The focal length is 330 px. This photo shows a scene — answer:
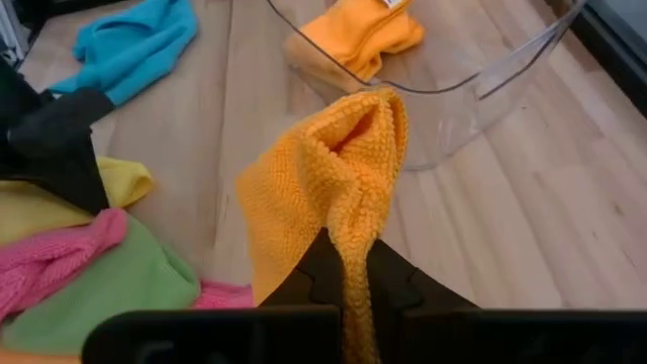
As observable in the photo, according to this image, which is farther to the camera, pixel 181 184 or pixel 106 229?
pixel 181 184

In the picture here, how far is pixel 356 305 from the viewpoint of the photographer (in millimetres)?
82

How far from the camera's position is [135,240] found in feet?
0.913

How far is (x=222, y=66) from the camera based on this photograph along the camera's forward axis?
41.5 cm

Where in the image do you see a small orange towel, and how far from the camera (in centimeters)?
[334, 192], 10.5 centimeters

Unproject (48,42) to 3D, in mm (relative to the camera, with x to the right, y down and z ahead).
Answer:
(-428, -222, 514)

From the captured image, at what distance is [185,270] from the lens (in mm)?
255

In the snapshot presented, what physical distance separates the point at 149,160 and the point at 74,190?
0.306 feet

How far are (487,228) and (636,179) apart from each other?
0.123m

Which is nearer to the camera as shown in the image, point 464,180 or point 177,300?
point 177,300

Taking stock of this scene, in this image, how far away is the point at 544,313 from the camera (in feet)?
0.119

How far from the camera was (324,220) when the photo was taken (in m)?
0.110

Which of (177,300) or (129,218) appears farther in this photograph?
(129,218)

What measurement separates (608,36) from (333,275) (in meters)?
0.399

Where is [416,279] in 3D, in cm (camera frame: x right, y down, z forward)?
(2.0, 2.0, 7.0)

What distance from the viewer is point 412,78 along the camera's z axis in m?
0.352

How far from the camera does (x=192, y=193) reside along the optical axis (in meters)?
0.320

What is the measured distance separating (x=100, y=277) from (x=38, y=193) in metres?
0.093
